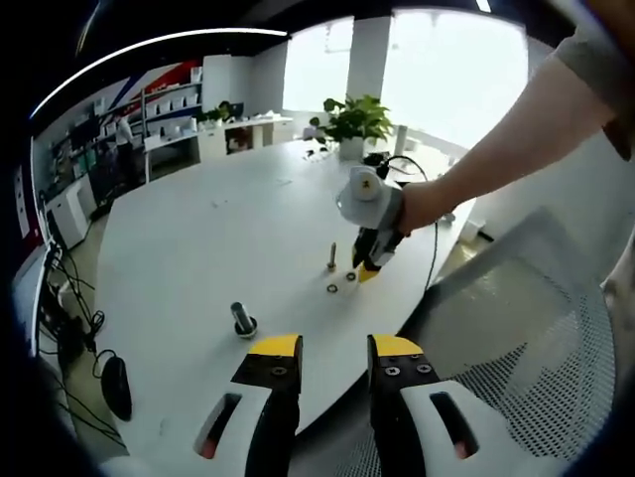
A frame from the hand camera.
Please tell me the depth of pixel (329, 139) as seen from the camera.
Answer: 36.4 in
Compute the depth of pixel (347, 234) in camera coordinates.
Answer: 19.6 in
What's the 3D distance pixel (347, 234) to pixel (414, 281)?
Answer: 7.5 in
